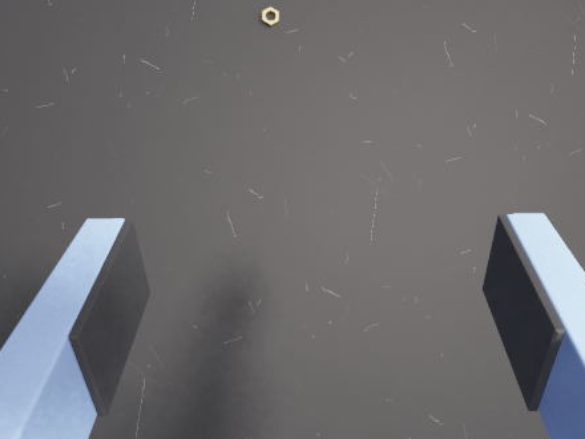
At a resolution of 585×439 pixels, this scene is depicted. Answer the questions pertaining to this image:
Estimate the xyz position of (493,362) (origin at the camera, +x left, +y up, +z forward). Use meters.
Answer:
(-0.123, -0.087, 0.330)

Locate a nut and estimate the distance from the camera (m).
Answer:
[270, 12], 0.329 m

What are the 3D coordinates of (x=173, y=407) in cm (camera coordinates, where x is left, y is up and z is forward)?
(6.7, -10.6, 31.5)

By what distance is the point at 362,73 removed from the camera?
0.334 m

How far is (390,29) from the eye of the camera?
0.337 metres

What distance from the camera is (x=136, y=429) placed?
313mm

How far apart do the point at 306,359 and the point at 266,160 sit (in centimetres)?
12.0

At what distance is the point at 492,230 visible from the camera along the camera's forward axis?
335 millimetres

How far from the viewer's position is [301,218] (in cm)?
32.6

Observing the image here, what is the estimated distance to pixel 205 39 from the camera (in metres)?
0.328

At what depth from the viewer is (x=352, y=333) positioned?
1.066 ft

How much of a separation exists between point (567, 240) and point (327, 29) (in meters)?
0.200

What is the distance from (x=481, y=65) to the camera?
340 mm
